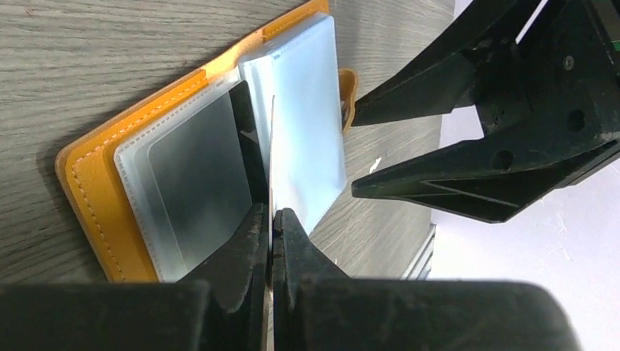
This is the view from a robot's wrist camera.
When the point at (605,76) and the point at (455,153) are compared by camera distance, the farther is the point at (455,153).
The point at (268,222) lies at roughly 12.5 cm from the camera.
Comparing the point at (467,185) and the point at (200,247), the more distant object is the point at (467,185).
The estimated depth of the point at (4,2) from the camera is 8.4 cm.
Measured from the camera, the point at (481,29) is 19.5 cm away.
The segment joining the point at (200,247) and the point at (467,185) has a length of 13.6 cm.
